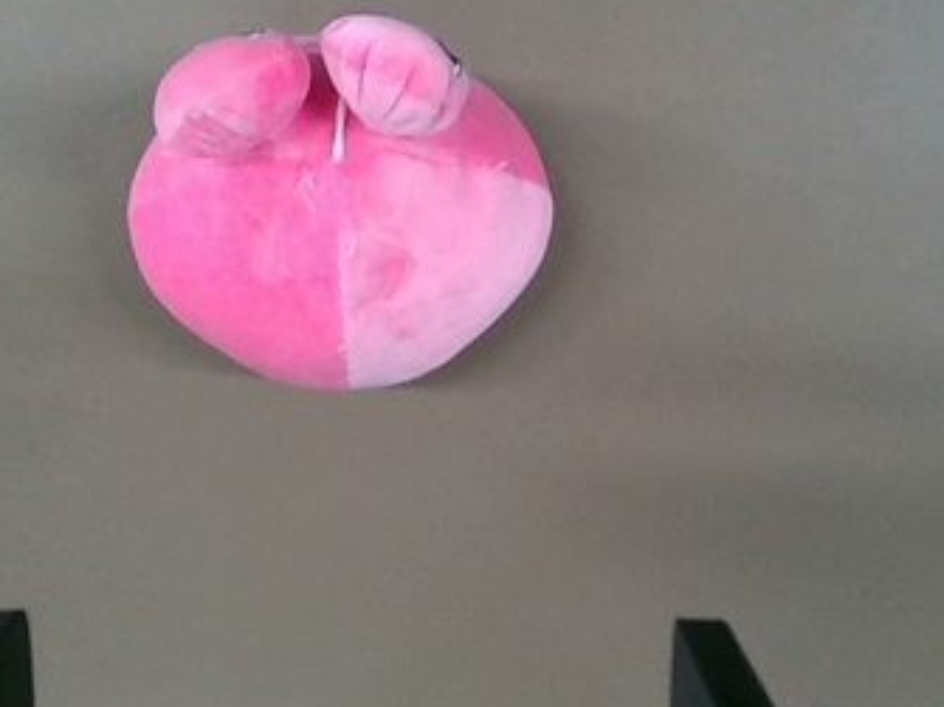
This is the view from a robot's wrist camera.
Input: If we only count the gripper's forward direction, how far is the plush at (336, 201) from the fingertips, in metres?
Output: approx. 0.27 metres
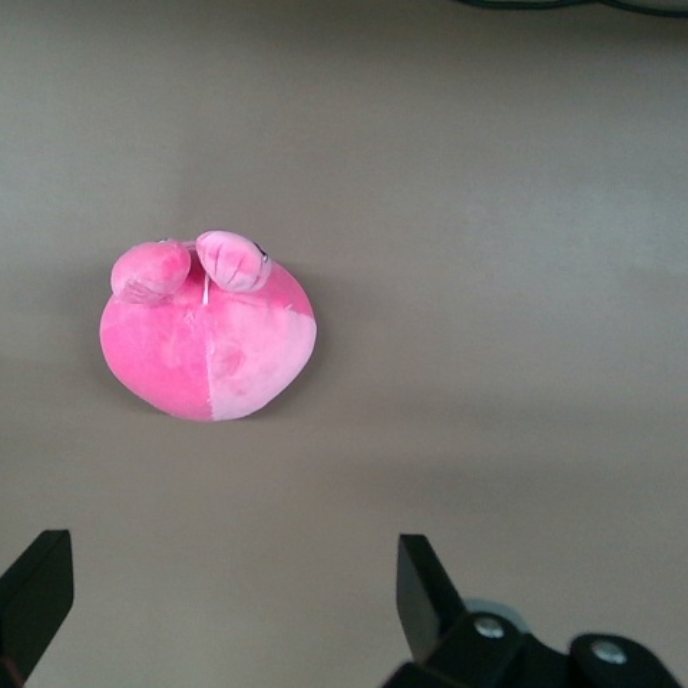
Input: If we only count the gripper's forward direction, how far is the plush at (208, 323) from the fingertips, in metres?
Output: approx. 0.27 metres
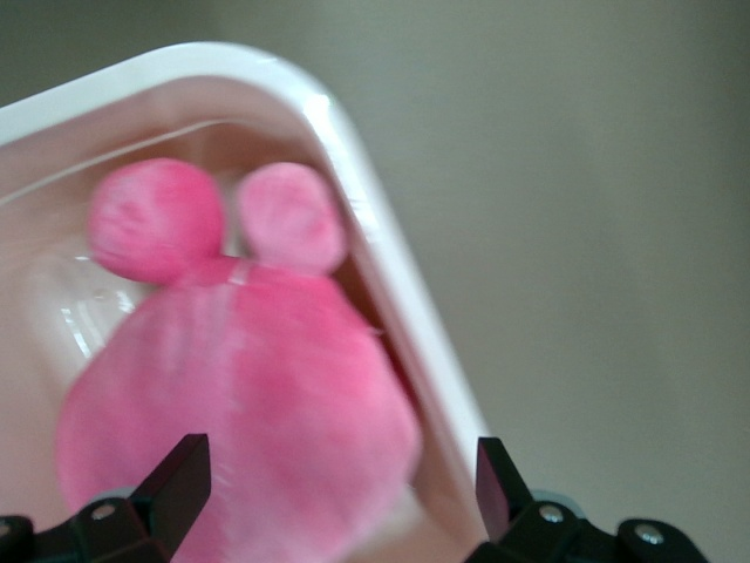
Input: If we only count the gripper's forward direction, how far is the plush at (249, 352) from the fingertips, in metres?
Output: approx. 0.03 metres
